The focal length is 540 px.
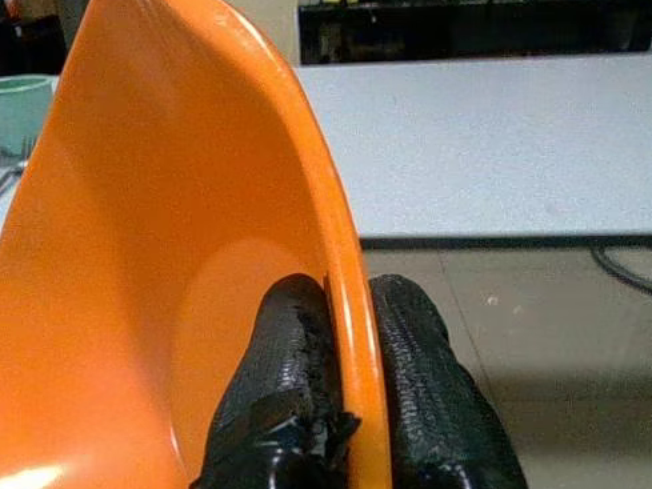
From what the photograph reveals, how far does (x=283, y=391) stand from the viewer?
61mm

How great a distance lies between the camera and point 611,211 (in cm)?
43.0

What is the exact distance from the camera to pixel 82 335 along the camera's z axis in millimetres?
174

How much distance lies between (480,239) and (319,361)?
0.37 m

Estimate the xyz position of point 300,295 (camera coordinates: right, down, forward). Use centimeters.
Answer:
(-0.4, 0.7, 7.5)

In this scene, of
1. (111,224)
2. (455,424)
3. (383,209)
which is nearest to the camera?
(455,424)

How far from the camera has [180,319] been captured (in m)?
0.16

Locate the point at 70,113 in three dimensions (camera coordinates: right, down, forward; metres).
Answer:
(-0.073, -0.037, 0.152)

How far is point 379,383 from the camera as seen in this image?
0.06m

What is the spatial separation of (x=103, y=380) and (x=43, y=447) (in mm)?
28

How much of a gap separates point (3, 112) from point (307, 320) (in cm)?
58.8

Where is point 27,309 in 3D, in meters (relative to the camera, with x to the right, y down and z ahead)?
(-0.100, 0.022, 0.175)

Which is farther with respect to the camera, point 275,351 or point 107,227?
point 107,227

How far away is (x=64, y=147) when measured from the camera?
0.16 metres

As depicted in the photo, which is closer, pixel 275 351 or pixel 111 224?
pixel 275 351

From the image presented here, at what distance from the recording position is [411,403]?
0.06m

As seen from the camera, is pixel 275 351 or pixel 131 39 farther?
pixel 131 39

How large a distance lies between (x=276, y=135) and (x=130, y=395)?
119mm

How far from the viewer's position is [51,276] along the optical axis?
0.17 m

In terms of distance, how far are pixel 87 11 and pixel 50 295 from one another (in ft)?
0.31

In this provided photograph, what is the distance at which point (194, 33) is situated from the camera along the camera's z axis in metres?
0.09

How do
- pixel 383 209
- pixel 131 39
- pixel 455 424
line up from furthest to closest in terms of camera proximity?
1. pixel 383 209
2. pixel 131 39
3. pixel 455 424

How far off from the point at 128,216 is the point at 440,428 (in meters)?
0.12
